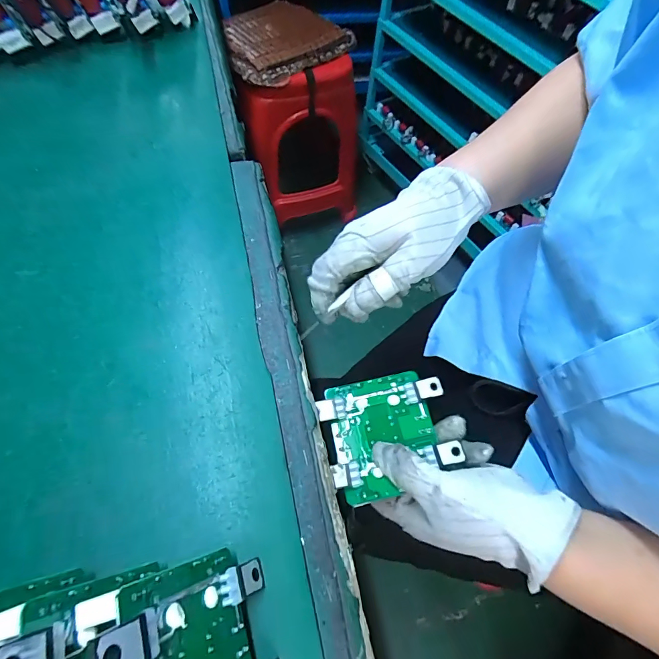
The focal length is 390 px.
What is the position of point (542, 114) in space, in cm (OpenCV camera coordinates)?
(16.5, -16.6, 30.0)

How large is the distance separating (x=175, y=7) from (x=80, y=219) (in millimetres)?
313

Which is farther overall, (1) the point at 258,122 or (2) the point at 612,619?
(1) the point at 258,122

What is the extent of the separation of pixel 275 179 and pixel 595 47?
0.904m

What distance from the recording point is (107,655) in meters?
0.131

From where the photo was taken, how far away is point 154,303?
29.6cm

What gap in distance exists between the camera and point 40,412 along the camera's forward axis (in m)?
0.250

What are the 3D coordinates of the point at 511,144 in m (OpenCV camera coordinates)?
(0.139, -0.141, 0.295)

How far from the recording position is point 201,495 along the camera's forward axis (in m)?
0.236

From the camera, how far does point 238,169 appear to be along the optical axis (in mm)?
369

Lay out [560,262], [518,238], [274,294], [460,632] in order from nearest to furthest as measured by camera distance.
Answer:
[560,262] → [274,294] → [518,238] → [460,632]

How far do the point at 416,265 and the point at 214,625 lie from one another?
0.224 metres

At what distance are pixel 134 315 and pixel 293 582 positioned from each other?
0.690ft

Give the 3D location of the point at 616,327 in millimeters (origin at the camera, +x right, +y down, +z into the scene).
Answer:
(158, -1, 212)

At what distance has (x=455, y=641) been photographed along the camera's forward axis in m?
0.816

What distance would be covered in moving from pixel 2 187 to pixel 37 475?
0.856 feet

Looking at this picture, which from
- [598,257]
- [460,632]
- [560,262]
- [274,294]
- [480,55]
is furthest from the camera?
[480,55]

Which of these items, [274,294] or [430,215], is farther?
[274,294]

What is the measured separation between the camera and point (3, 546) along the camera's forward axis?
215 millimetres

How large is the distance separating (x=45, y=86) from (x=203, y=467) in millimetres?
450

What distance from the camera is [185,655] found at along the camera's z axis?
0.161 m

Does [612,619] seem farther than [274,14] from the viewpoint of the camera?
No

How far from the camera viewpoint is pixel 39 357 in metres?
0.267
